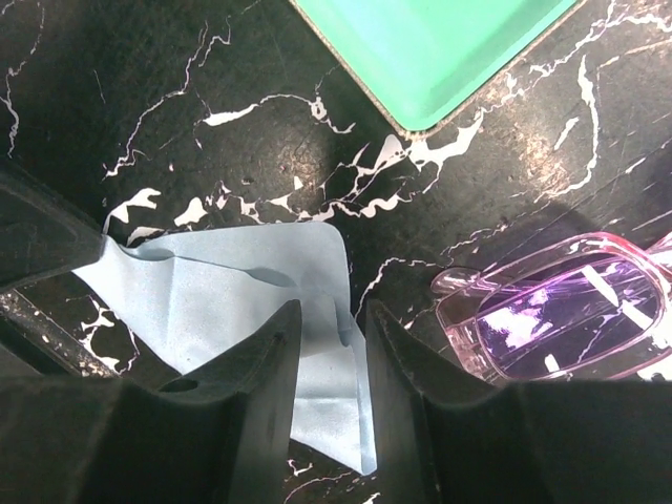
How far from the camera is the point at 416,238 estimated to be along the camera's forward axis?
0.478ft

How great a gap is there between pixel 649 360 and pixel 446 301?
0.260 feet

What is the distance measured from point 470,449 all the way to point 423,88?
108mm

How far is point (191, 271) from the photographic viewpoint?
0.523ft

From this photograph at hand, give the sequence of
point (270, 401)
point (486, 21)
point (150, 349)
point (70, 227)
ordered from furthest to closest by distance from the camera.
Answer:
point (150, 349) → point (70, 227) → point (486, 21) → point (270, 401)

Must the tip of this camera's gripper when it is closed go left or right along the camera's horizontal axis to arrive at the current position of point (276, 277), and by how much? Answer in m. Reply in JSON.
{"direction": "left", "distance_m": 0.021}

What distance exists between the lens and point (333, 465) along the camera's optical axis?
0.627 ft

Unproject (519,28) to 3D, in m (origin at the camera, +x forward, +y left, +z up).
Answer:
(0.109, -0.049, 0.061)

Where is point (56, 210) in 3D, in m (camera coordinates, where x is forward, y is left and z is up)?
(0.130, 0.090, 0.015)

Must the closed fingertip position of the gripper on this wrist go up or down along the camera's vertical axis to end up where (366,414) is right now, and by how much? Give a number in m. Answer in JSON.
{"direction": "down", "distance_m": 0.046}

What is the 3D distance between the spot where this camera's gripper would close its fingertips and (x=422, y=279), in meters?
0.035

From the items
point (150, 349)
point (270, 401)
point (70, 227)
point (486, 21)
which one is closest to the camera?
point (270, 401)

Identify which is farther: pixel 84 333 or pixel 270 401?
pixel 84 333

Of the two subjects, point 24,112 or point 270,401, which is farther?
point 24,112

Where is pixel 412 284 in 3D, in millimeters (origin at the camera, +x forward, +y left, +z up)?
(152, -28, -10)

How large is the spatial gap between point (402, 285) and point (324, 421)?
0.068 metres

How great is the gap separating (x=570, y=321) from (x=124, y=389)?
6.16 inches

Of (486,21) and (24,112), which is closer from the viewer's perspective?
(486,21)

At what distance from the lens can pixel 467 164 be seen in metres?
0.134

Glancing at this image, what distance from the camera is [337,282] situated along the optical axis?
0.508 feet

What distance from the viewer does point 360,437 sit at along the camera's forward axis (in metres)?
0.173

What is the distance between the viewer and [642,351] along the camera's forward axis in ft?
0.496

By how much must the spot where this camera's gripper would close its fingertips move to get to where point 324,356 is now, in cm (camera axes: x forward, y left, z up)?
(1.5, 0.3, -2.0)

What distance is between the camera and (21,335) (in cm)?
20.1

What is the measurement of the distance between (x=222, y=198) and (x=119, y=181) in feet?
0.130

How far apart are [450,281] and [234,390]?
99mm

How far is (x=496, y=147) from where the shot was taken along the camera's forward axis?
0.131 metres
